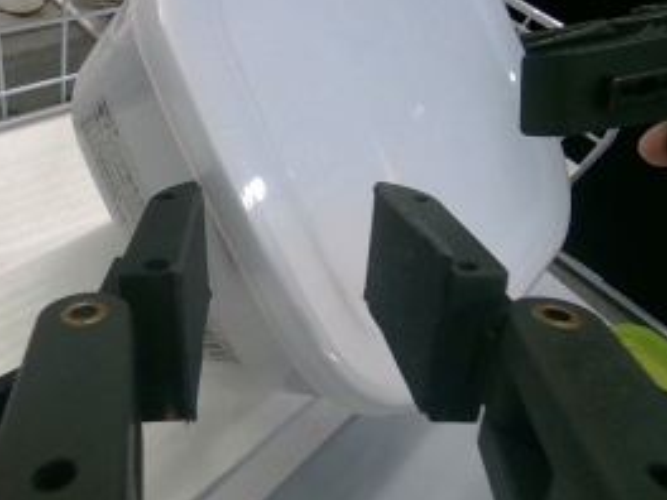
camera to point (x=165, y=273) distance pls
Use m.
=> Depth: 0.08 m.
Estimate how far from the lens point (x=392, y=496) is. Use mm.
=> The camera is 369 mm from point (x=392, y=496).
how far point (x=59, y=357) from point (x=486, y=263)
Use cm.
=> Roughly 6 cm in a straight line.
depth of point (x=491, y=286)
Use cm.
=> That's 9 cm.
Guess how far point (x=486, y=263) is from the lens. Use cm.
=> That's 9 cm.
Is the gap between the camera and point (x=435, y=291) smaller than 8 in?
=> Yes
